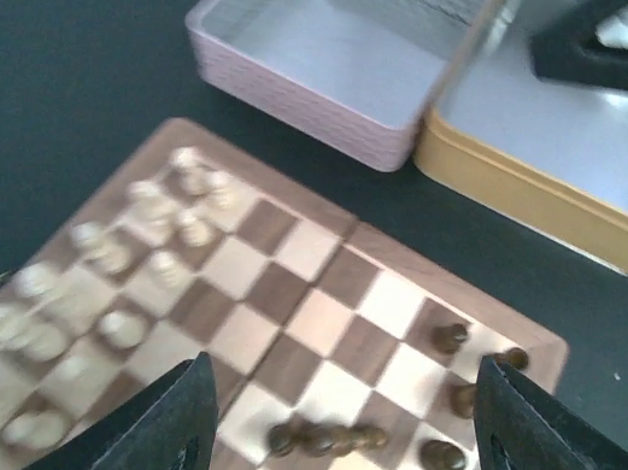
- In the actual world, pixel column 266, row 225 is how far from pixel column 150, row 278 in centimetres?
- ~7.3 cm
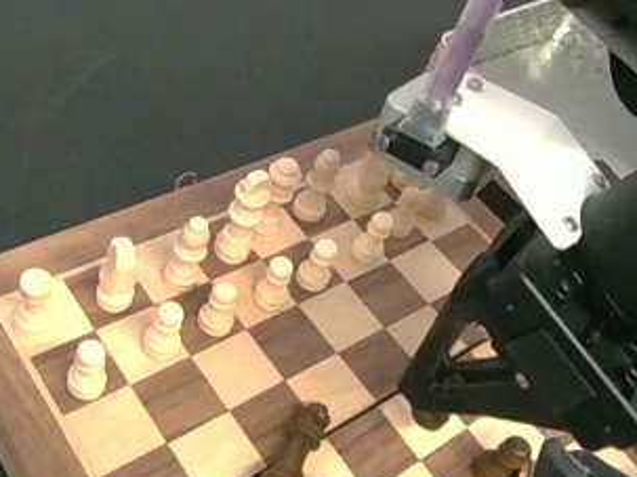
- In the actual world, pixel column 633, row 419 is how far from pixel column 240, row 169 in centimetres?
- ~24.6 cm
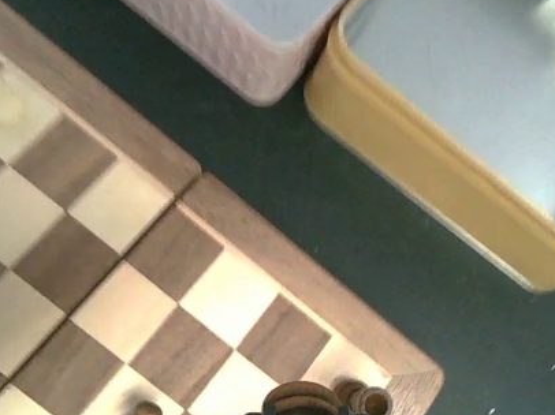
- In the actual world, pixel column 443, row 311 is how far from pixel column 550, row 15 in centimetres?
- ~20.4 cm
